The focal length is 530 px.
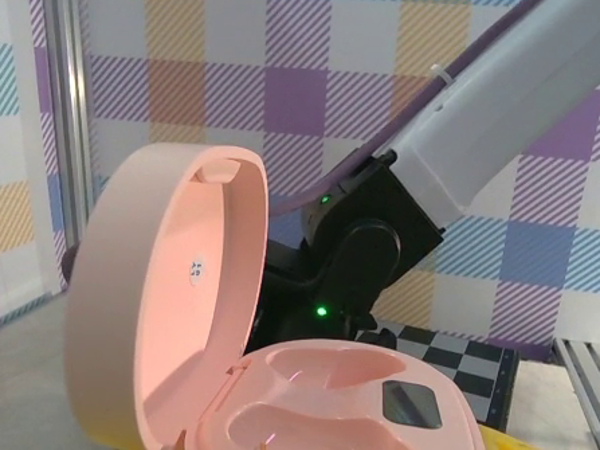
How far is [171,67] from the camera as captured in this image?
0.777m

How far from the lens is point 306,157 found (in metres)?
0.755

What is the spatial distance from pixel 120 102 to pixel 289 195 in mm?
287

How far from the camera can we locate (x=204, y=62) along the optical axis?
0.762 m

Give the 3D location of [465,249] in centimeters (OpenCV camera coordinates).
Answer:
(23.1, 3.4, 72.3)

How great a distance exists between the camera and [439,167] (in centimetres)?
28.2

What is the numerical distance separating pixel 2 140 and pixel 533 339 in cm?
77.1

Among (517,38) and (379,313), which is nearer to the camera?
(517,38)

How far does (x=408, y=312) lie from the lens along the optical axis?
0.761m

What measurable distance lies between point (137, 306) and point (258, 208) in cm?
6.4

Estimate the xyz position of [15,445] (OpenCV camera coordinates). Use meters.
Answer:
(-0.252, 0.195, 0.467)

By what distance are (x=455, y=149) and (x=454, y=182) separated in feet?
0.056

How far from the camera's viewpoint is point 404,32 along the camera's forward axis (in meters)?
0.685

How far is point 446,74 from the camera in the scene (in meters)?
0.294

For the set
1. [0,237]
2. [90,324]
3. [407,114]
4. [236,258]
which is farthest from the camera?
[0,237]

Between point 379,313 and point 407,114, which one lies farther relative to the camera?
point 379,313

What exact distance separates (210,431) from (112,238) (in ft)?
0.099

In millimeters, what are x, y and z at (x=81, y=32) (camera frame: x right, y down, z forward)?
(-312, -273, 793)

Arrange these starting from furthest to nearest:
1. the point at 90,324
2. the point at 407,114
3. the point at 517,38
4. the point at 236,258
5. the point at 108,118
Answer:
the point at 108,118, the point at 407,114, the point at 517,38, the point at 236,258, the point at 90,324

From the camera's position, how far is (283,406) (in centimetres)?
7.9

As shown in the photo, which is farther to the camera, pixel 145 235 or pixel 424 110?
pixel 424 110

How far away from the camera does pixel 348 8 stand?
696mm

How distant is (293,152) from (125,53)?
281 mm
